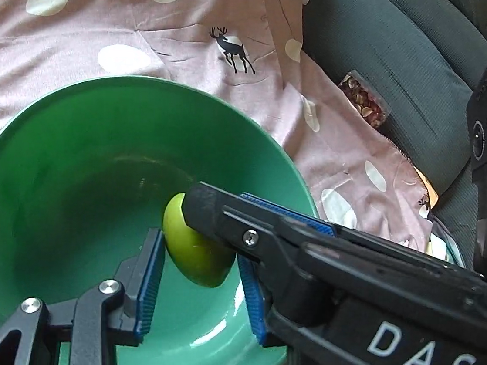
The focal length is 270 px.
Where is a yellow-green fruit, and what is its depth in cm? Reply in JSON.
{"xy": [204, 261], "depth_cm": 10.6}
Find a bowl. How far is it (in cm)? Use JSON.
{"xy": [71, 184], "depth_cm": 18.8}
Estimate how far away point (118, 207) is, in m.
0.202
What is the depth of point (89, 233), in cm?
18.1
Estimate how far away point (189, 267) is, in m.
0.109
